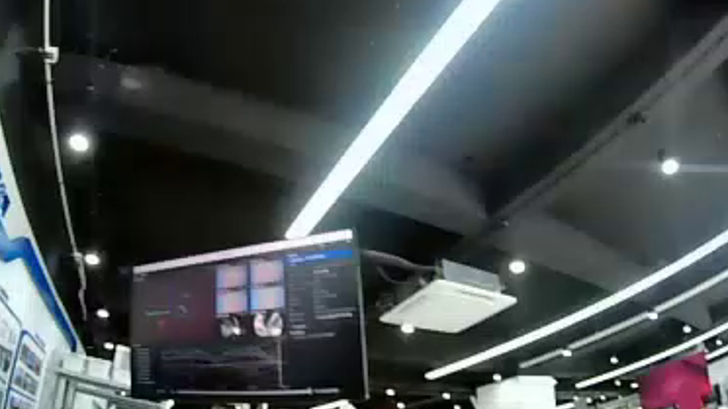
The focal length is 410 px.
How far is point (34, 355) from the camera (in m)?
3.292
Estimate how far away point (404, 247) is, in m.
3.403
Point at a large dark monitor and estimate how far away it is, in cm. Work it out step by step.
Pixel: (259, 319)
Edges: (249, 247), (249, 396)
Apparent size = 396 − 247 = 149 px
Actual size ≈ 32.9 cm
Depth = focal length × actual size / apparent size = 410 × 32.9 / 149 = 90.5 cm
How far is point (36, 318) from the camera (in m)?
3.291
